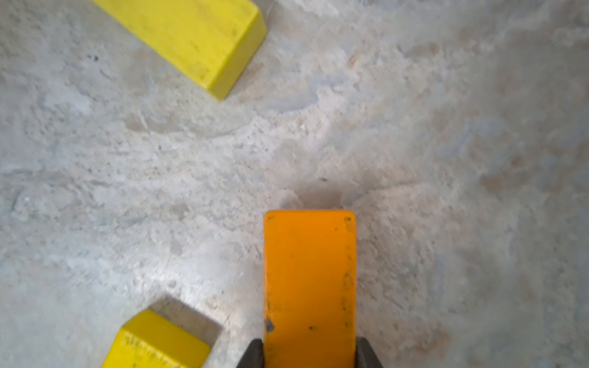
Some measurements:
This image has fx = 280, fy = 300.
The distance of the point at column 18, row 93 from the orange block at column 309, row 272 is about 13.1 cm.
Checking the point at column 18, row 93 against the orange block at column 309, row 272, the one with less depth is the orange block at column 309, row 272.
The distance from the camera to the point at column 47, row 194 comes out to 11.4 cm.
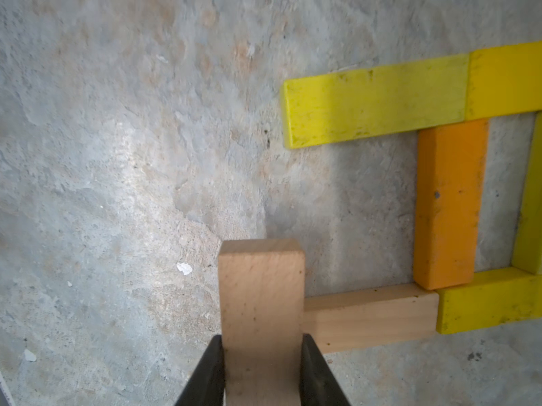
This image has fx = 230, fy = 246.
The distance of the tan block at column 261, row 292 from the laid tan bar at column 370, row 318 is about 9.7 cm.
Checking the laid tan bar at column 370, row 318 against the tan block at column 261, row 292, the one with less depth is the tan block.
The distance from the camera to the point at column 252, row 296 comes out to 7.7 cm.
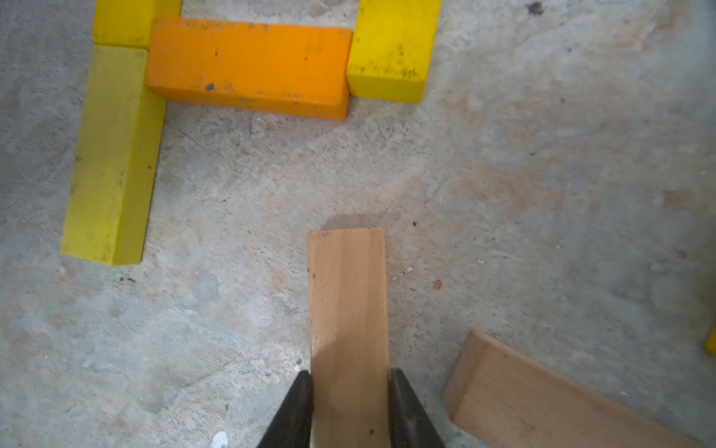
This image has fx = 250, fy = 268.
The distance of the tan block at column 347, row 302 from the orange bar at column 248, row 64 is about 9.7 cm.
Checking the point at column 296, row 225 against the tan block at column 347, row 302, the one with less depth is the tan block at column 347, row 302.
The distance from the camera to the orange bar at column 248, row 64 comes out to 10.2 cm.
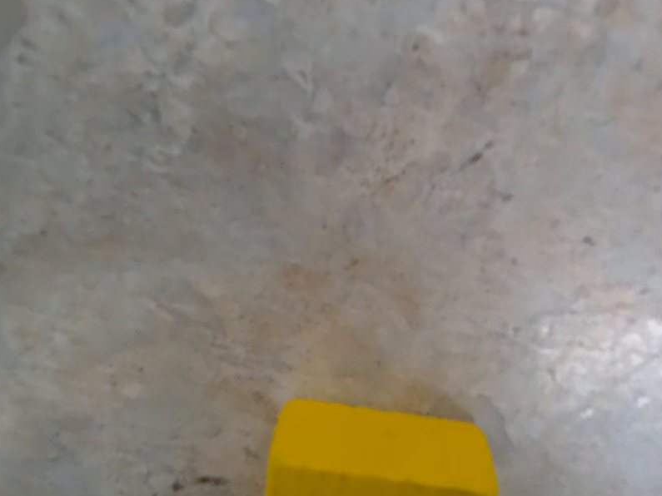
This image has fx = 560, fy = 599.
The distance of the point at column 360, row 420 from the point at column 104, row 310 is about 3.8 cm.
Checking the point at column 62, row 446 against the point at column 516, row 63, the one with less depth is the point at column 516, row 63.
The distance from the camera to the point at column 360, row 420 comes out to 7.5 cm.
